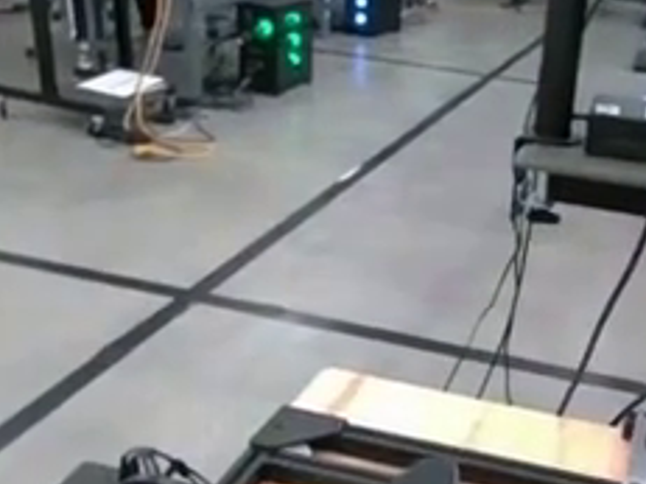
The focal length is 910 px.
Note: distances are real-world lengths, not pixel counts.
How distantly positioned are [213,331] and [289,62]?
279.3 centimetres

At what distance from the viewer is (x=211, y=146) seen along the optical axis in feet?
14.155

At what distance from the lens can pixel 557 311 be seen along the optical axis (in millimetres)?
2863

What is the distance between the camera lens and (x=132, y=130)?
433.5 cm

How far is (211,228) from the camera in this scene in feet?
11.271

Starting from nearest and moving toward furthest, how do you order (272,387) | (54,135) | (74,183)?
1. (272,387)
2. (74,183)
3. (54,135)

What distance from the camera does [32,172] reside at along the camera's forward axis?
3937 millimetres

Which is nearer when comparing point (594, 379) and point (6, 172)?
point (594, 379)

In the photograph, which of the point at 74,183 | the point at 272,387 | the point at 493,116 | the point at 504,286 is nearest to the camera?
the point at 272,387

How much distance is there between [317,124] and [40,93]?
1.261 m

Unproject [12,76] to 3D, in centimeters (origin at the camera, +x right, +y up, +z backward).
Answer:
(-153.3, 82.2, -513.2)

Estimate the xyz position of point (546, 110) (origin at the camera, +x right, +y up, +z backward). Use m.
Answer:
(0.280, 0.166, -1.123)

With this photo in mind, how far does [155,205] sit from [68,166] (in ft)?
1.925

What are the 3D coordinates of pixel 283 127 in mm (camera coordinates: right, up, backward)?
(-166, 554, -4650)

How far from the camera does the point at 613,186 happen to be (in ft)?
3.453

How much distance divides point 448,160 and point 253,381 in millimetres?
2071

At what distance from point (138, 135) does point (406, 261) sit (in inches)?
65.10

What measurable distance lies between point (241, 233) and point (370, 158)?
3.419 feet

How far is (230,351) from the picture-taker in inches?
103.82

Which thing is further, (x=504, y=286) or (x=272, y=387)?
(x=504, y=286)

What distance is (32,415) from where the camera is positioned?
234.9cm

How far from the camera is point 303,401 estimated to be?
32.68 inches

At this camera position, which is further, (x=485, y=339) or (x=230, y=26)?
(x=230, y=26)
